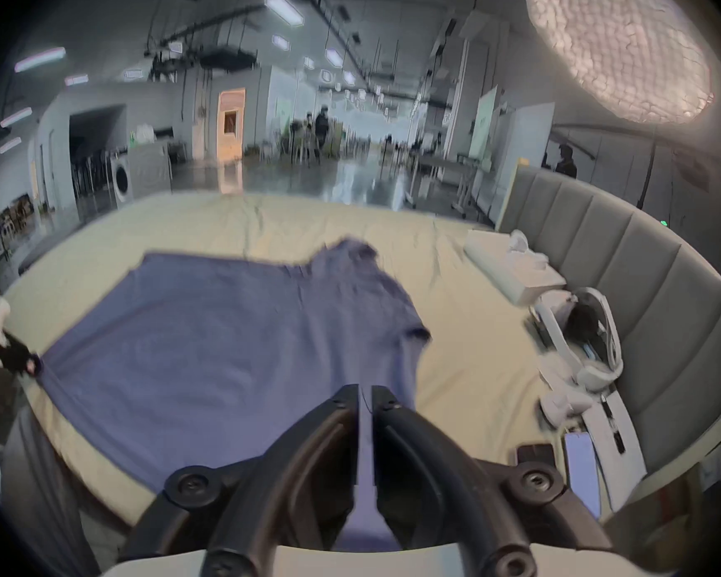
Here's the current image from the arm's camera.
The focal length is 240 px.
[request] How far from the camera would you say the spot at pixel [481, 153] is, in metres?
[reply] Depth: 3.080 m.
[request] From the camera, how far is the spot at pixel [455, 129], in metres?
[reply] About 4.560 m from the camera.
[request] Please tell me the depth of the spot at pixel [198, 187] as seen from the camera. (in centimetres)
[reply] It's roughly 311.4 cm from the lens.
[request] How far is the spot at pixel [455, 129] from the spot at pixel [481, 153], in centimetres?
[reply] 223.1 cm or so.
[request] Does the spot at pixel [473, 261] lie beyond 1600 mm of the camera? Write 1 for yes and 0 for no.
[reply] 0
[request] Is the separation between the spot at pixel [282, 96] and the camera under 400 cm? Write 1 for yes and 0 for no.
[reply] 0
